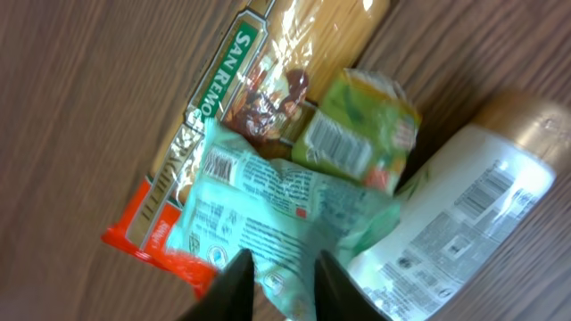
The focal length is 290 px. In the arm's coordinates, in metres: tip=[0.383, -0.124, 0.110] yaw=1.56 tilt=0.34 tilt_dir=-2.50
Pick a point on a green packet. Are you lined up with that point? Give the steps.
Green packet: pixel (353, 145)
Where the gripper would land: (304, 213)
Offset right in the image ≈ 0.023 m
Offset up in the image ≈ 0.032 m
Image right, in the arm's axes = (cos(yaw), sin(yaw)) = (cos(1.56), sin(1.56)) = (0.011, 1.000)
Image up, in the arm's axes = (-sin(yaw), cos(yaw)) = (-1.000, 0.011)
Move = offset right * image right + offset up * image up = 0.023 * (0.011, 1.000) + 0.032 * (-1.000, 0.011) = (-0.032, 0.023) m
New position = tip + move = (0.383, -0.124) + (-0.032, 0.023) = (0.351, -0.101) m
Distance to move = sqrt((-0.032)^2 + 0.023^2) = 0.039 m
Lined up (within 0.02 m)? 0.039 >= 0.02, so no
